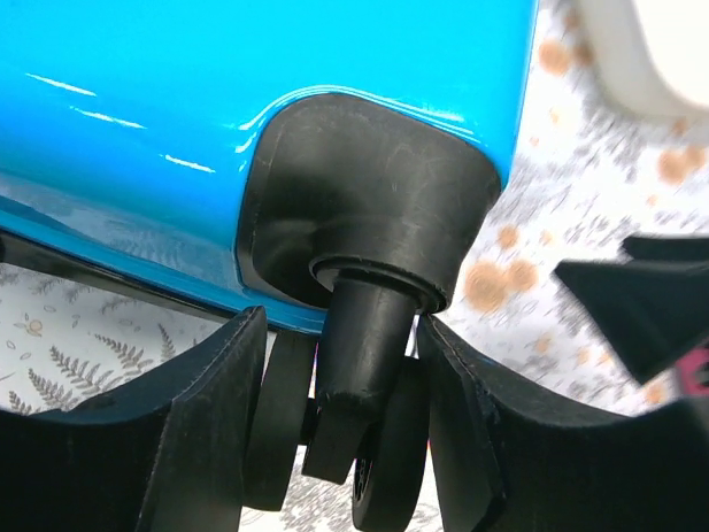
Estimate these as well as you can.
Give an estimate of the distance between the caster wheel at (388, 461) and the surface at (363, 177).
7.3 centimeters

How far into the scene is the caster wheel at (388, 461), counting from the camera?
11.4 centimeters

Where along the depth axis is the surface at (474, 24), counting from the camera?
12.8 centimeters

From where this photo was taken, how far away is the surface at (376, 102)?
11.9 centimeters

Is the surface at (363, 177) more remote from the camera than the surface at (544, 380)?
No

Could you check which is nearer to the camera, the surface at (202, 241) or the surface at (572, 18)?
The surface at (202, 241)

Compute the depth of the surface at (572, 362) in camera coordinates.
43.8 centimeters

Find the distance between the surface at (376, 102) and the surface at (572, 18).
50.9 centimeters

